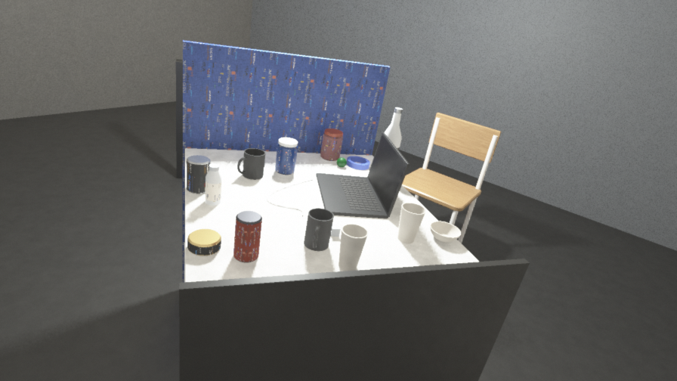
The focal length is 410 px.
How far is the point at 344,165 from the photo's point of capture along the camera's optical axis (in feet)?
5.728

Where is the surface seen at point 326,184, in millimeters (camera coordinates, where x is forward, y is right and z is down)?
(1552, -47, -24)

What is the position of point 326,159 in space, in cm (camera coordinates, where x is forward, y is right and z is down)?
(181.0, -5.5, -13.5)

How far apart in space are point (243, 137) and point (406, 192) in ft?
2.389

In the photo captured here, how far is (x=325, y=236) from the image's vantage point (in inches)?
45.04

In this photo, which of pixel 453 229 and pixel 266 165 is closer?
pixel 453 229

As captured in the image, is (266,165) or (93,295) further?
(93,295)

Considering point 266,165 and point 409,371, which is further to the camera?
point 266,165

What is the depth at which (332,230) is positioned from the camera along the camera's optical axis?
4.050 feet

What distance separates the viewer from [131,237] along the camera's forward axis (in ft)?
7.655

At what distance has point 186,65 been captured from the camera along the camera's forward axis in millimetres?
1561

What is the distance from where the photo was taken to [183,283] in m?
0.794

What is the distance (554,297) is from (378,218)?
1699mm

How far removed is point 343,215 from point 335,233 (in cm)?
13.8

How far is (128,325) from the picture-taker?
176.9 cm

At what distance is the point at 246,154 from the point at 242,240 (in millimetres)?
526

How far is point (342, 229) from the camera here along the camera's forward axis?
1064 mm
